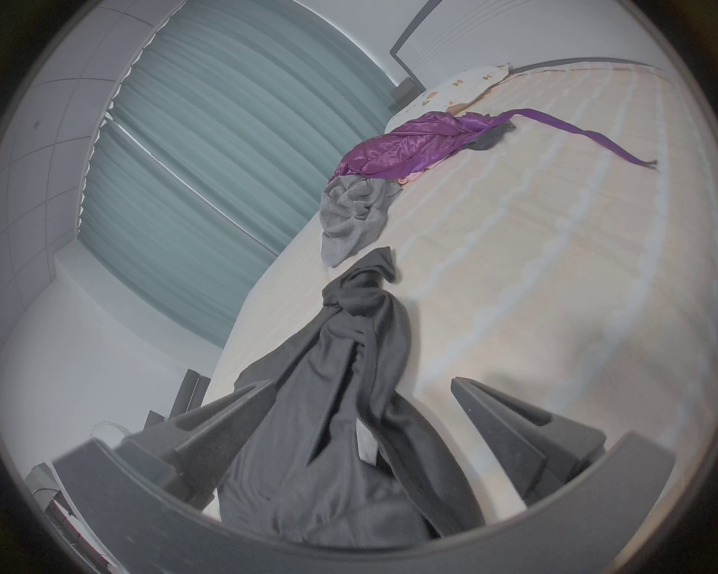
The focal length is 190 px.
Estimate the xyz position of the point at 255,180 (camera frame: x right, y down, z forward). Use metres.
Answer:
(-0.800, -0.836, 1.289)

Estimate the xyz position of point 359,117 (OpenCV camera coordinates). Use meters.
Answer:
(0.009, -1.268, 1.165)

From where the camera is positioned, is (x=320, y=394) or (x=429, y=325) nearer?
(x=429, y=325)

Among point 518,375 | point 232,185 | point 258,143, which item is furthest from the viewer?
point 232,185

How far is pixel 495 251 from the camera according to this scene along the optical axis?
0.157 m

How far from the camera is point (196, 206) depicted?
4.168ft

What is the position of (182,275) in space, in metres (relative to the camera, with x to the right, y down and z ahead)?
(-1.809, -0.119, 1.569)

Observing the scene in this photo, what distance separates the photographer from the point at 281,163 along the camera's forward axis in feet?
4.135

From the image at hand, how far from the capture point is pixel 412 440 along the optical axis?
10.8 centimetres

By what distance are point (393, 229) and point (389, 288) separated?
0.419ft

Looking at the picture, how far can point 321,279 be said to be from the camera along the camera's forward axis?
1.369 ft

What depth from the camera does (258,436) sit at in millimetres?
244

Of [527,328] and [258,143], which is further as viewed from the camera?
[258,143]

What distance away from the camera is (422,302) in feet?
0.623

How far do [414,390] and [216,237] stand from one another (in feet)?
6.312

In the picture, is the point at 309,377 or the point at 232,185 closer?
the point at 309,377

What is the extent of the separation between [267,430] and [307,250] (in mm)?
579

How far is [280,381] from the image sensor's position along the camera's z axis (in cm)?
27.8

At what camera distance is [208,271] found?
160.8 centimetres

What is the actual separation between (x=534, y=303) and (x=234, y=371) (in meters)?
0.744

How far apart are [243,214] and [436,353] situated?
5.749 feet

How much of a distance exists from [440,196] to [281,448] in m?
0.429

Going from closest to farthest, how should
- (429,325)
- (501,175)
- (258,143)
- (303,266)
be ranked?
(429,325) < (501,175) < (303,266) < (258,143)
